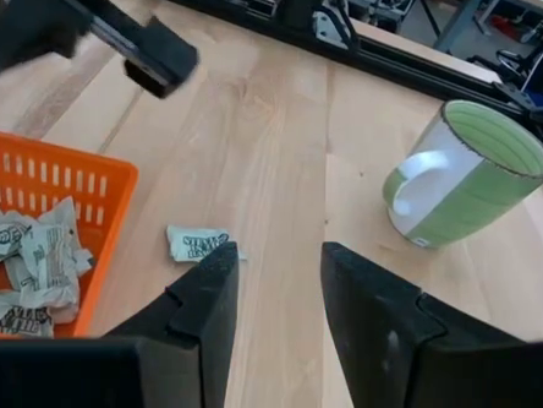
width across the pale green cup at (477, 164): 8.0 cm
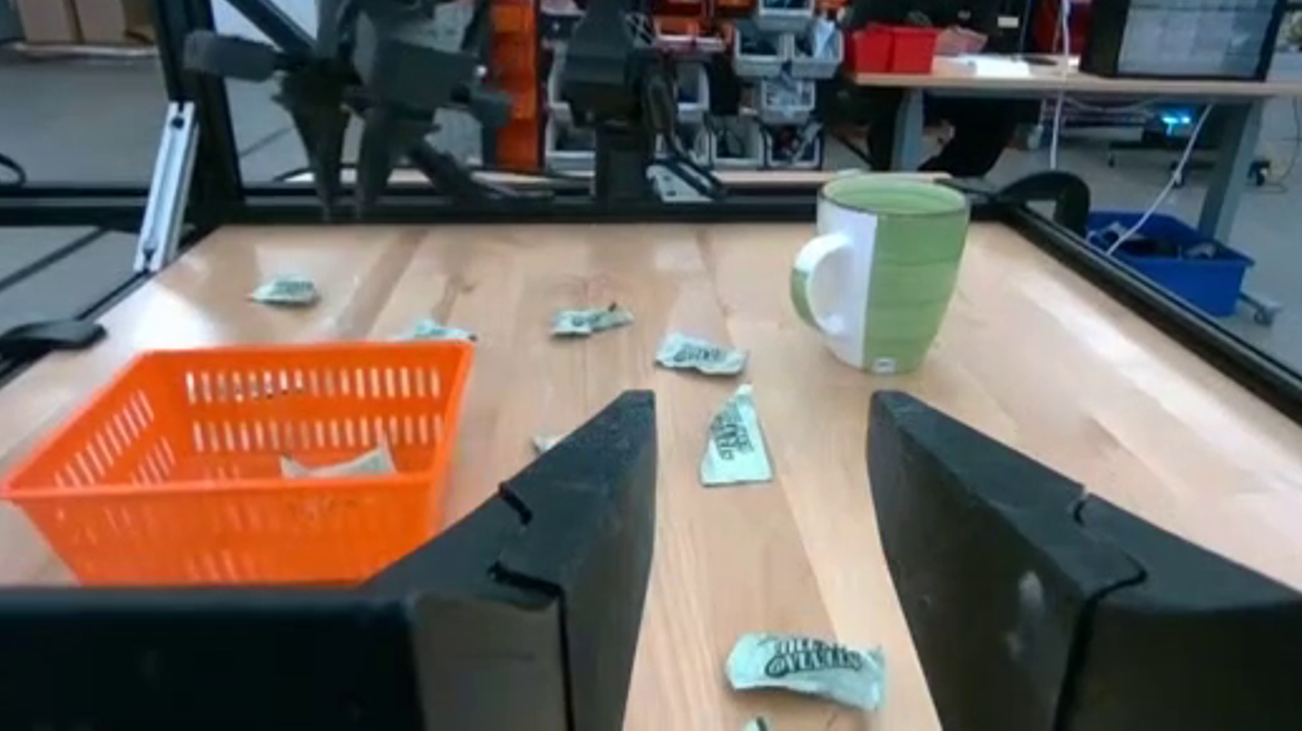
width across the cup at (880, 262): 9.0 cm
